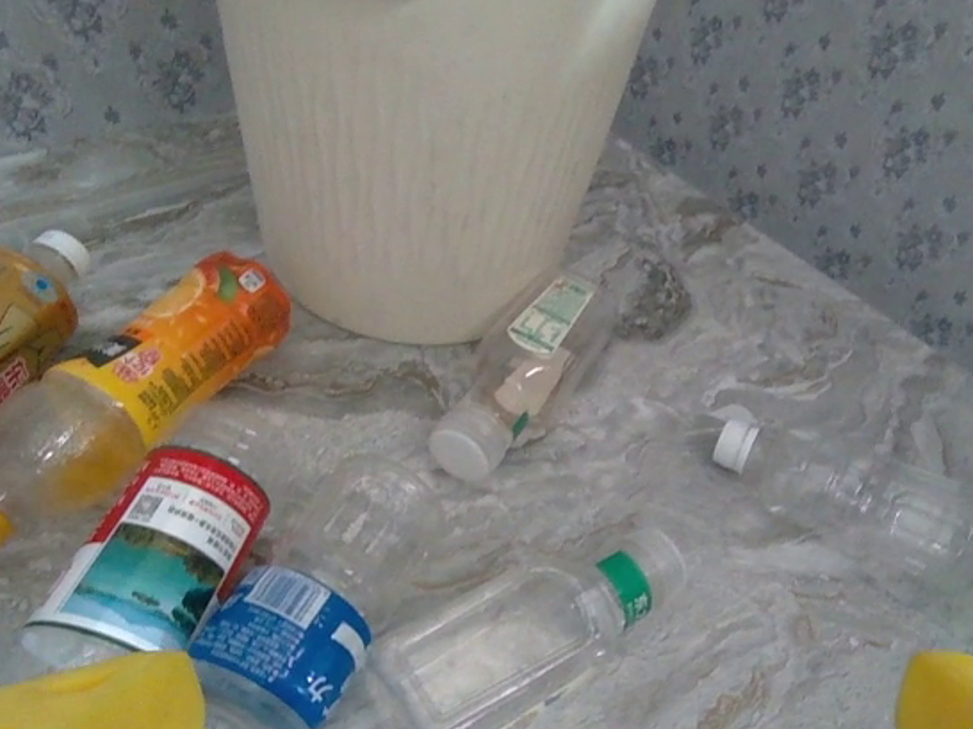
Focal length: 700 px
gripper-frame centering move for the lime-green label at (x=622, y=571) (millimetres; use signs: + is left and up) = [-37, -137]
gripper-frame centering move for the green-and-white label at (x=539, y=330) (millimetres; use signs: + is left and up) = [5, -57]
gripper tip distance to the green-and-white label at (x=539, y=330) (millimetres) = 343
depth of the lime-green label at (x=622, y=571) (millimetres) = 340
